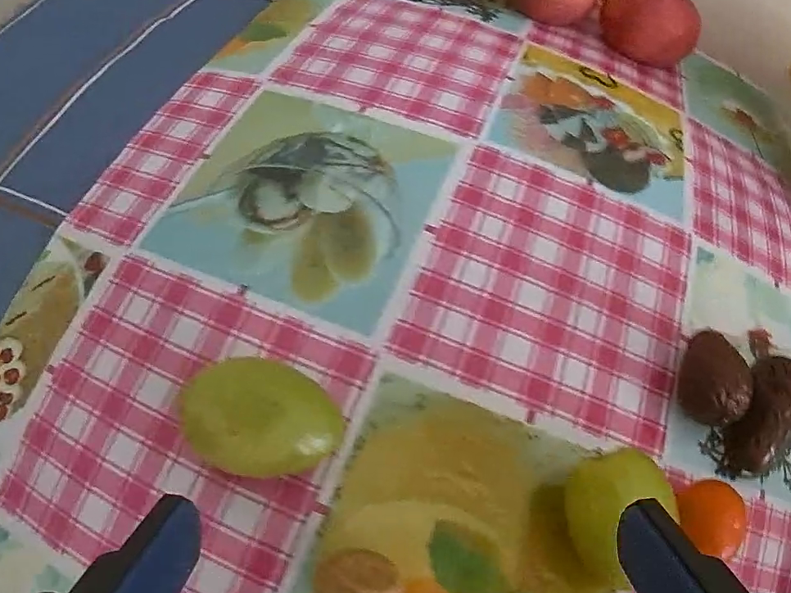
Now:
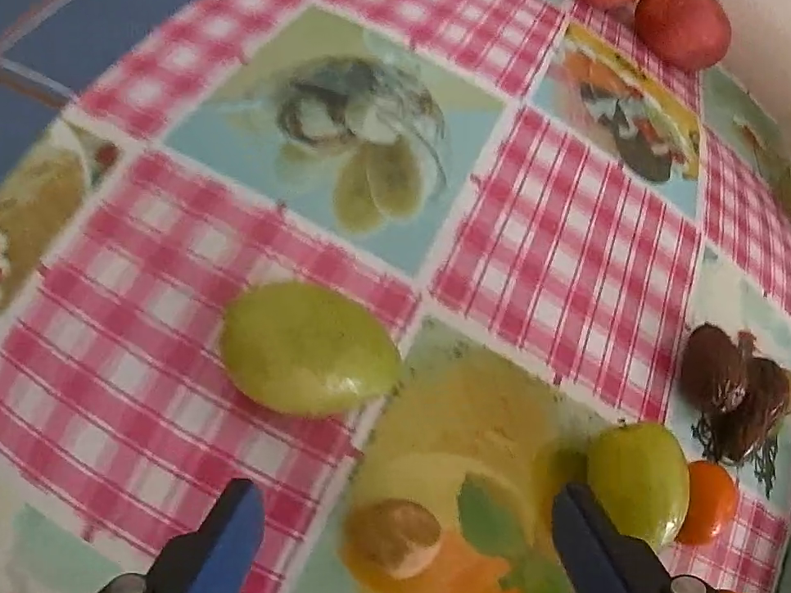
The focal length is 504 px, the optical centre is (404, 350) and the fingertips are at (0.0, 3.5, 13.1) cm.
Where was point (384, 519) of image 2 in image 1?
[335, 567]
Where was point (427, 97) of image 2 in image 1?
[377, 157]
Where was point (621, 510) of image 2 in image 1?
[595, 544]
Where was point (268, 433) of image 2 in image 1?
[243, 496]
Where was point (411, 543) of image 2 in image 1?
[361, 589]
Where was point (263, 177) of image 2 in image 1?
[226, 264]
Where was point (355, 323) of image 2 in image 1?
[289, 391]
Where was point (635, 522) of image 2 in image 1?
[607, 556]
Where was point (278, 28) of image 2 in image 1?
[235, 119]
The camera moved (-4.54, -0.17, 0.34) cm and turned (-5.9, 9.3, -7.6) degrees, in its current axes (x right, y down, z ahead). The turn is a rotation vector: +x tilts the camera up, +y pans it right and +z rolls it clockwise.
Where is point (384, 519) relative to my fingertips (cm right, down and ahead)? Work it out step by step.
Match in image 1: (335, 567)
Lens distortion: noticeable, but triangulation still works here
Corrected for the turn = (335, 567) rotated by (5.9, -9.3, 7.6) degrees = (228, 499)
Shift in x = 228 - 384 = -156 px
Pixels from centre = 228 - 404 = -176 px
Depth = (focal length * move right - pixels from centre * move ahead) / shift = (504 * (-4.54) - (-176) * 0.34) / (-156) = (-2288.16 - (-59.84)) / (-156) = -2228.32 / (-156) = 14.3 cm
Right of the camera ≈ -0.6 cm
Down from the camera ≈ 5.0 cm
Offset = (right, down, depth) - fingertips = (-0.6, 5.0, 14.3) - (0.0, 3.5, 13.1) = (-0.6, 1.5, 1.2) cm
Would closing now pinch that exact spot? maybe
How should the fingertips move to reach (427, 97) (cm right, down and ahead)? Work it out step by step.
Match in image 1: (377, 157)
Lens distortion: noticeable, but triangulation still works here
Corrected for the turn = (377, 157) rotated by (5.9, -9.3, 7.6) degrees = (322, 83)
Shift in x = 322 - 427 = -105 px
Pixels from centre = 322 - 404 = -82 px
Depth = (focal length * move right - pixels from centre * move ahead) / shift = (504 * (-4.54) - (-82) * 0.34) / (-105) = (-2288.16 - (-27.88)) / (-105) = -2260.28 / (-105) = 21.5 cm
Right of the camera ≈ 1.1 cm
Down from the camera ≈ -11.9 cm
Offset = (right, down, depth) - fingertips = (1.1, -11.9, 21.5) - (0.0, 3.5, 13.1) = (1.1, -15.4, 8.4) cm
Would closing now pinch that exact spot? no
